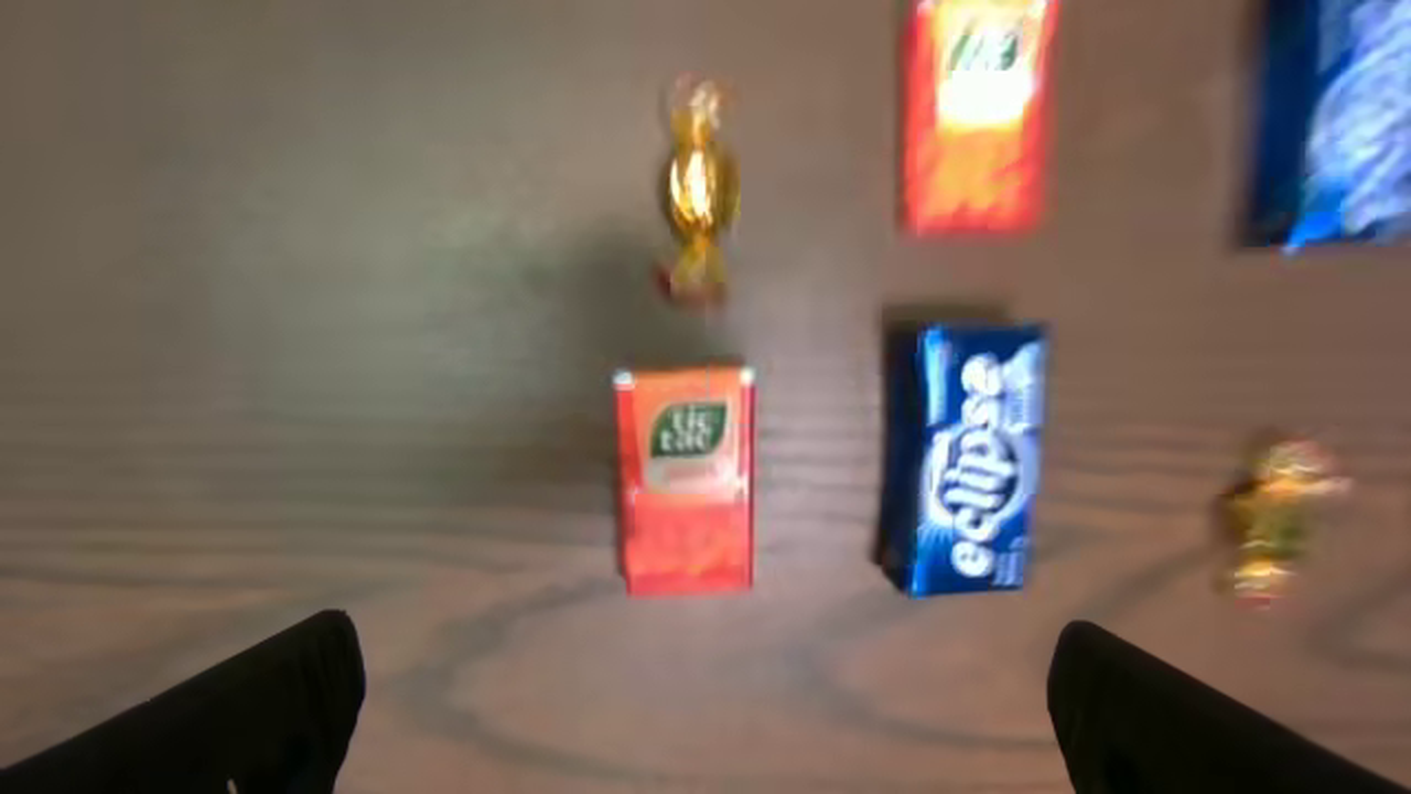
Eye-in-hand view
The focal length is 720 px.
width of the orange box at 688,406:
4 centimetres
the orange box at 688,406 end-to-end length:
6 centimetres
Distance (the orange box at 688,406, the blue candy pack at 962,367):
7 centimetres
